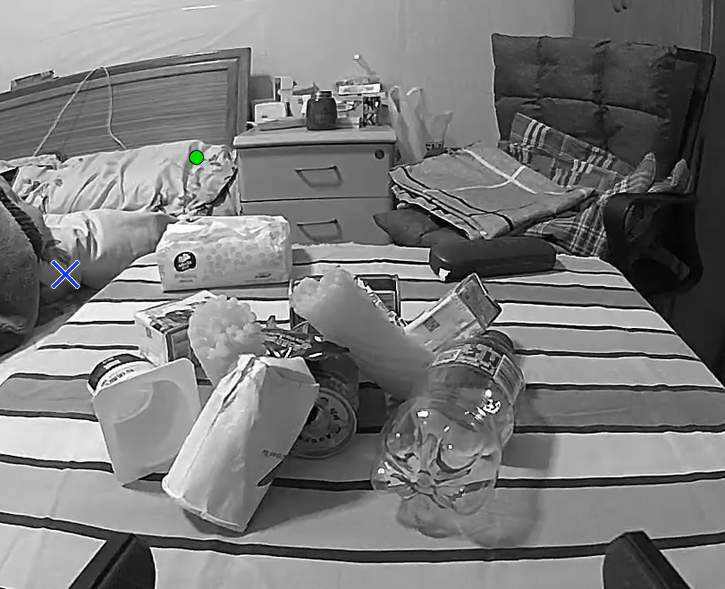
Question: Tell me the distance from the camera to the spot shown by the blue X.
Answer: 770 mm.

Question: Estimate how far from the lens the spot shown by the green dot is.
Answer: 1341 mm.

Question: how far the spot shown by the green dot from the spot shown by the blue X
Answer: 653 mm.

